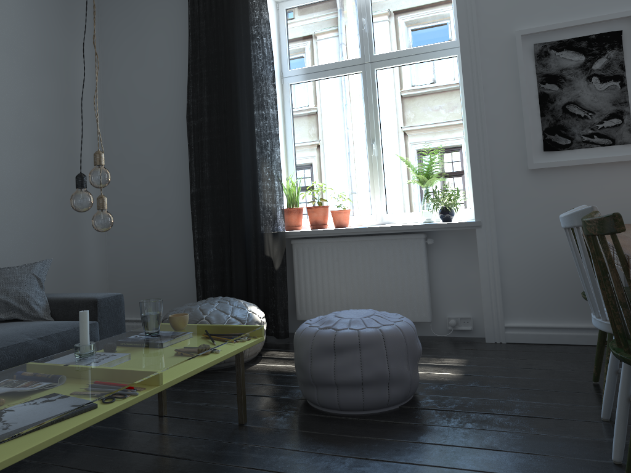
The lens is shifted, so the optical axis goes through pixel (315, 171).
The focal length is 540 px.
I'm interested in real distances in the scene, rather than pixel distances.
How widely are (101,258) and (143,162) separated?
908 millimetres

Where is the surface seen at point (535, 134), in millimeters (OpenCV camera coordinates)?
(1382, -235, 3414)

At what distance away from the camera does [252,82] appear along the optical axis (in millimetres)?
4090

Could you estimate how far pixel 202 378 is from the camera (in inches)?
120

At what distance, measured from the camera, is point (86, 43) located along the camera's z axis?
4726 millimetres

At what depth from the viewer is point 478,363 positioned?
2.99 meters

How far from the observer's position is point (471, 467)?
1805 millimetres

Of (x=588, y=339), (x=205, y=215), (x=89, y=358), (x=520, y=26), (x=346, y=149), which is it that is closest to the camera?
(x=588, y=339)

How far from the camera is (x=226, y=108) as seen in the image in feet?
13.6

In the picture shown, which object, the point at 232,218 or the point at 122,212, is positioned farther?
the point at 122,212

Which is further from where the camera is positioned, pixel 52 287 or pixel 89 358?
pixel 89 358

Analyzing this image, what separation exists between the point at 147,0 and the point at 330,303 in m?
2.99

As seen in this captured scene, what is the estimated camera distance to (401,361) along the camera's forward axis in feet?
7.83

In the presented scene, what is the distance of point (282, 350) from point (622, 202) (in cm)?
230

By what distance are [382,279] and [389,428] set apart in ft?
5.31

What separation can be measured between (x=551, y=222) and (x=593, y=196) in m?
0.28

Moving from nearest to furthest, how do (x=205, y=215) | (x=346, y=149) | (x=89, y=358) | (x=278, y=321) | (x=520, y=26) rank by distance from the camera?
1. (x=520, y=26)
2. (x=278, y=321)
3. (x=205, y=215)
4. (x=346, y=149)
5. (x=89, y=358)

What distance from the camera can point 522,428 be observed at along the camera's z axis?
6.85 ft

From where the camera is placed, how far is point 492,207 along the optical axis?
3.47 metres

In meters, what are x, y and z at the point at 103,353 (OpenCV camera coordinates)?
(-3.41, 2.93, 8.73)

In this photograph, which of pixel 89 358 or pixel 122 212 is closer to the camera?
pixel 122 212

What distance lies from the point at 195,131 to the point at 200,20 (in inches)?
34.4

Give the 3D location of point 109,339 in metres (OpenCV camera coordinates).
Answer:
(-3.52, 2.87, 9.29)
